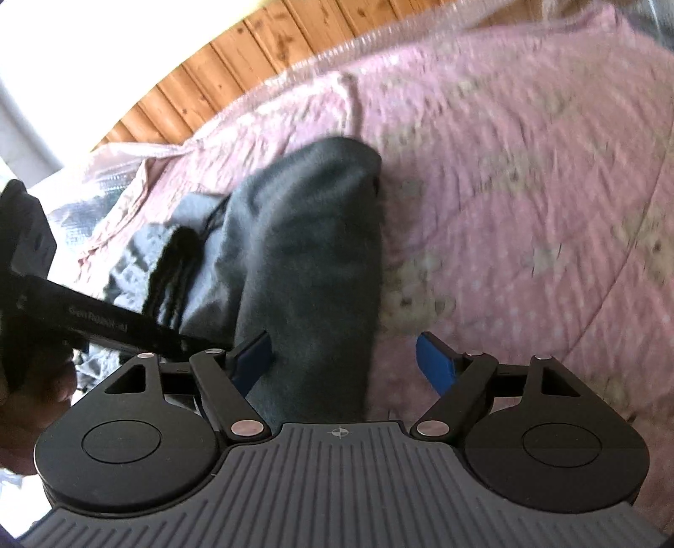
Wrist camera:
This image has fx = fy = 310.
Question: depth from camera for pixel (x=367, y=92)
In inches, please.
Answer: 15.8 inches

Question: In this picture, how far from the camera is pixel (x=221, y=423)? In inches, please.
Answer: 2.4 inches

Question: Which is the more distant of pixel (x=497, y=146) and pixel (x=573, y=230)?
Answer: pixel (x=497, y=146)

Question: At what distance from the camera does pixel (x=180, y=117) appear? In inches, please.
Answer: 22.2 inches

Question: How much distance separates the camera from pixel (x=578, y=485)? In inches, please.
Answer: 1.4 inches

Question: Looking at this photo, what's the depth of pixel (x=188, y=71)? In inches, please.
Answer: 18.4 inches

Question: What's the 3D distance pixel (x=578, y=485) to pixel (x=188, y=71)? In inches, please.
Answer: 28.6 inches

